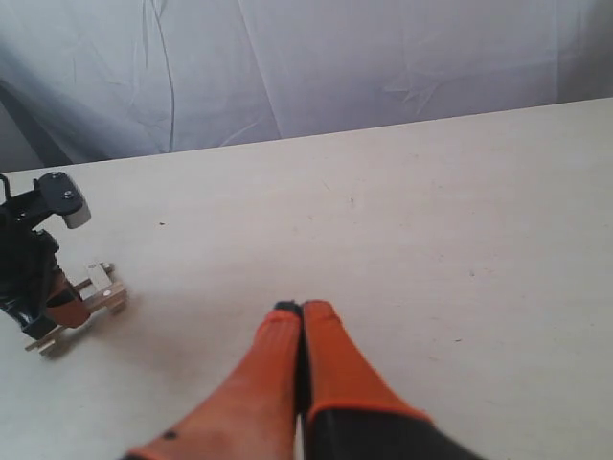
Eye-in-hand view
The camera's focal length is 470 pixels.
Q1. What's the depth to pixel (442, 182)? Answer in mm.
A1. 596

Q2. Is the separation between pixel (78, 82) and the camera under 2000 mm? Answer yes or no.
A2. yes

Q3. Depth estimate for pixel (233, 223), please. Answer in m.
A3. 0.620

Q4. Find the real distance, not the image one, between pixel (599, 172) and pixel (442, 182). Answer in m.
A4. 0.174

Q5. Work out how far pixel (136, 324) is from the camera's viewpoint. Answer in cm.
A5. 51.5

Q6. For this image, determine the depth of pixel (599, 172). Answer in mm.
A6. 551

